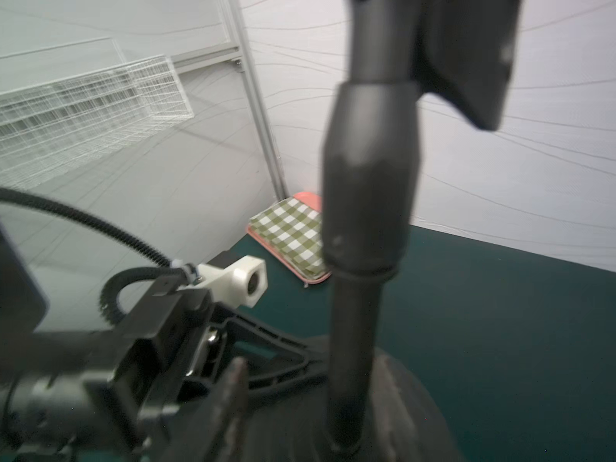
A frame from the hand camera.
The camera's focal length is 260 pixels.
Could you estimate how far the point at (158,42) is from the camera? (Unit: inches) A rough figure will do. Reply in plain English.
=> Seen from the camera, the point at (158,42) lies at a depth of 19 inches.
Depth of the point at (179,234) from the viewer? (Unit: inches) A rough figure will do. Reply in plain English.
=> Looking through the camera, the point at (179,234) is about 24 inches away.
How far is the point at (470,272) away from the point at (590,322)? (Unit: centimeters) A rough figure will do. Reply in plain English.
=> In the real scene, the point at (470,272) and the point at (590,322) are separated by 16 centimeters, point to point.
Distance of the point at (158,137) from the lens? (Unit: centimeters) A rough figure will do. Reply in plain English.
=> From where the picture was taken, the point at (158,137) is about 53 centimeters away.
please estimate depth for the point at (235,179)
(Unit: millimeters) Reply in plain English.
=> The depth of the point at (235,179) is 702 millimeters.
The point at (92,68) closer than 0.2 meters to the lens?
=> No.
